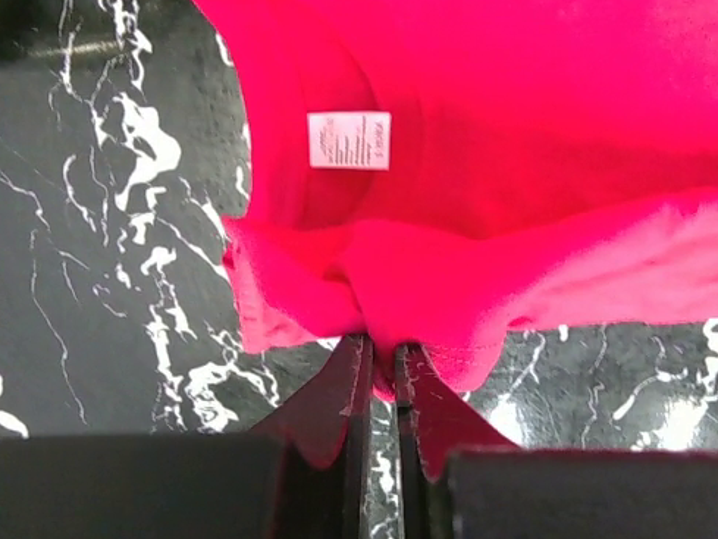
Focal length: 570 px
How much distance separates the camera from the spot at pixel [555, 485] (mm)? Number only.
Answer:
36
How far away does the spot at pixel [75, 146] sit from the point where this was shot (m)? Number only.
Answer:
0.29
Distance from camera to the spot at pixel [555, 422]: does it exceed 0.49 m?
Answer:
Nope.
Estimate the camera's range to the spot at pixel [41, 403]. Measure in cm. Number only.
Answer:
36
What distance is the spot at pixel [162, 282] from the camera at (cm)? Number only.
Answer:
32
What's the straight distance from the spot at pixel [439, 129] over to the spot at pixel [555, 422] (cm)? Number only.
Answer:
19
